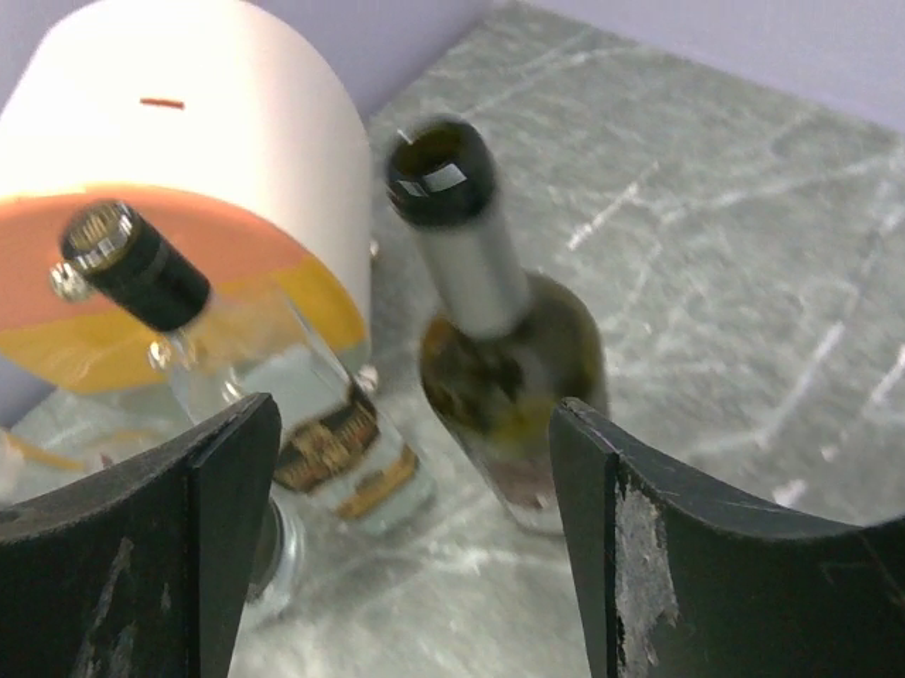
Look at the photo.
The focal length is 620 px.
(1) If things can only be pushed leftward in the camera's view, which of the wine bottle at (511, 356) or the black cap at (119, 253) should be pushed to widen the gap between them?
Solution: the black cap
(2) Would a sideways shift to the camera's left take the gripper away from or toward the black cap at (119, 253)?
Solution: toward
(3) Reading the photo row by row from the top, which of the wine bottle at (511, 356) or the black cap at (119, 253) would you reach first?
Solution: the black cap
